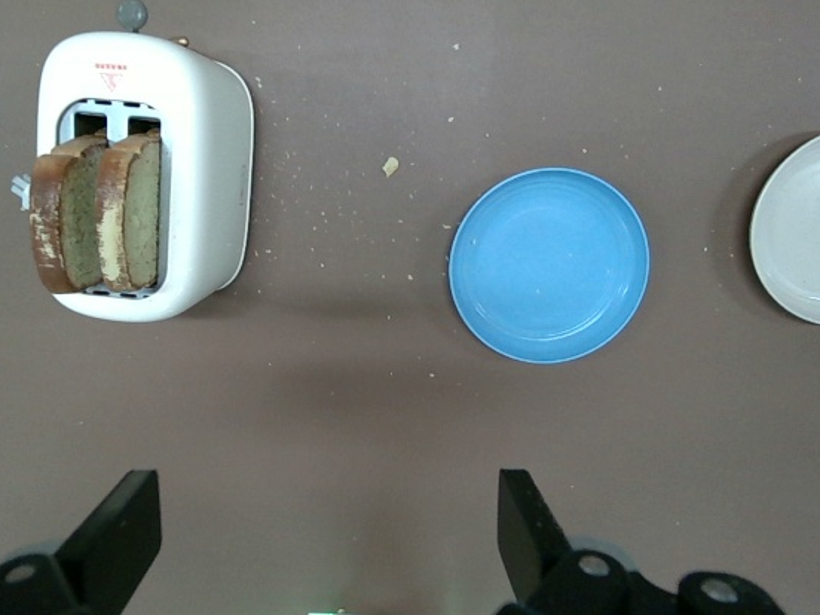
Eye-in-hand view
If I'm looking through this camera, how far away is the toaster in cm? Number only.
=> 44.0
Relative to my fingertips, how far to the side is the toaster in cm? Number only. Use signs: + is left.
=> 11.8
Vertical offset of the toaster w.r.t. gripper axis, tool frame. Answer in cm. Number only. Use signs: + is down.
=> -11.0
